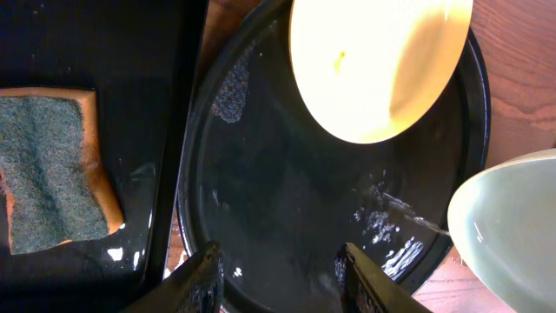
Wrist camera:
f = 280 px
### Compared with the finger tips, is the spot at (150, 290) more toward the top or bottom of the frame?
The spot at (150, 290) is closer to the bottom edge than the finger tips.

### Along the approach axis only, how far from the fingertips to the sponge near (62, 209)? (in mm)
The fingertips would draw level with the sponge near (62, 209) after a forward move of 59 millimetres.

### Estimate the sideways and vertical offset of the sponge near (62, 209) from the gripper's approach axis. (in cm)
In the tool frame, pointing the fingers straight at the sponge near (62, 209) calls for a shift of 12.3 centimetres to the left and 2.5 centimetres down.

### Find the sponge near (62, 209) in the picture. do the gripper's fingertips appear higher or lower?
The gripper's fingertips are lower in the picture.

